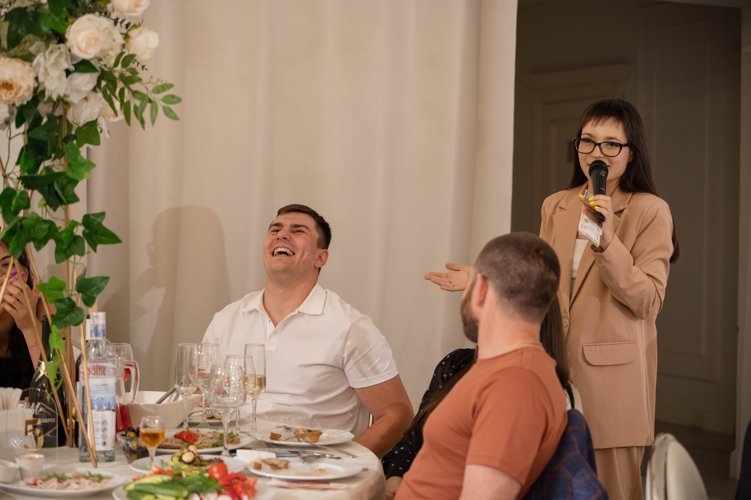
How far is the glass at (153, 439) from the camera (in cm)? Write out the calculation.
Edge pixels: (151, 415), (151, 469)
Physical span ≈ 11.0 cm
Span in pixels = 469 − 415 = 54 px
Focal length ≈ 1560 px
Distance = focal length × physical span ÷ span in pixels = 1560 × 11.0 ÷ 54 = 317.8 cm
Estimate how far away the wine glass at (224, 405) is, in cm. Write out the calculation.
Edge pixels: (226, 364), (226, 456)
Physical span ≈ 20.3 cm
Span in pixels = 456 − 364 = 92 px
Distance = focal length × physical span ÷ span in pixels = 1560 × 20.3 ÷ 92 = 344.2 cm
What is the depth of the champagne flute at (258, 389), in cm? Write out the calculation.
Edge pixels: (251, 343), (256, 429)
Physical span ≈ 21.3 cm
Span in pixels = √((256 − 251)² + (429 − 343)²) = 86 px
Distance = focal length × physical span ÷ span in pixels = 1560 × 21.3 ÷ 86 = 386.4 cm
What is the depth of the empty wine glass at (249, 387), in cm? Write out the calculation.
Edge pixels: (227, 355), (238, 432)
Physical span ≈ 18.8 cm
Span in pixels = √((238 − 227)² + (432 − 355)²) = 78 px
Distance = focal length × physical span ÷ span in pixels = 1560 × 18.8 ÷ 78 = 376.0 cm
